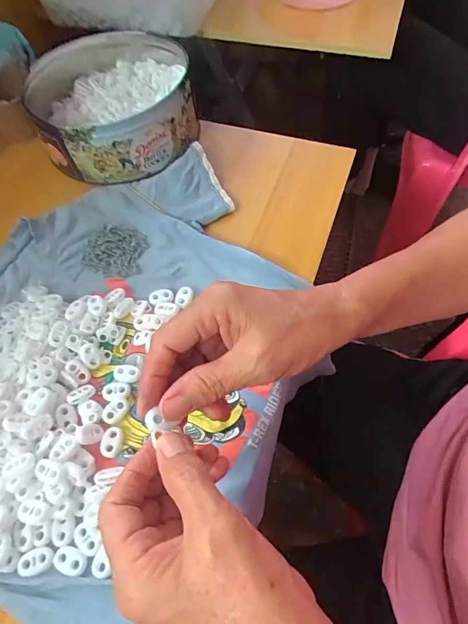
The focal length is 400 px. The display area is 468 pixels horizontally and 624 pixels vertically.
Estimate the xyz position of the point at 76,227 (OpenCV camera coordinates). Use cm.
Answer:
(-16.6, -8.9, 42.0)

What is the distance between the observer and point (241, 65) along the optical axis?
2.621ft

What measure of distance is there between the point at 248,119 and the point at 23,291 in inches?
30.50

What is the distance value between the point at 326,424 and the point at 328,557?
138 mm

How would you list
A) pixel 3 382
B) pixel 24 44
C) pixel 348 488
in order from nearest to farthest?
pixel 3 382, pixel 348 488, pixel 24 44

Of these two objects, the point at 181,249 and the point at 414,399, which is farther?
the point at 414,399

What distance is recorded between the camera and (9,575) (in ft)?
0.868

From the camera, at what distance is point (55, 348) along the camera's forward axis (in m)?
0.337

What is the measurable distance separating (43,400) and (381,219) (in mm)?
1154

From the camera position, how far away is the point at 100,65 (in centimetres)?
53.8

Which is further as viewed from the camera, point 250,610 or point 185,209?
point 185,209

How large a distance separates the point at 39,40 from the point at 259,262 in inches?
25.02

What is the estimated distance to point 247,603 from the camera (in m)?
0.168

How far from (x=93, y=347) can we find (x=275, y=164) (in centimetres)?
30.0

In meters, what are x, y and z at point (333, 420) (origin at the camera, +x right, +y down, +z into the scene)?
(0.120, 0.131, 0.481)

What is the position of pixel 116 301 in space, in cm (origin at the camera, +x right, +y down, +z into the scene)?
(-10.9, -0.9, 37.0)

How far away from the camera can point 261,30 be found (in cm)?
63.0

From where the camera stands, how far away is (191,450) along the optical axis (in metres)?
0.224

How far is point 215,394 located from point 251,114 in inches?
34.66

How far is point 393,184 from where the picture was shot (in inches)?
44.07

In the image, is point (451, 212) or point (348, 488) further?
point (451, 212)

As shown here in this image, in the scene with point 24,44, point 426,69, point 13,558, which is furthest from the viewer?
point 426,69

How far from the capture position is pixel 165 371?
0.772 ft
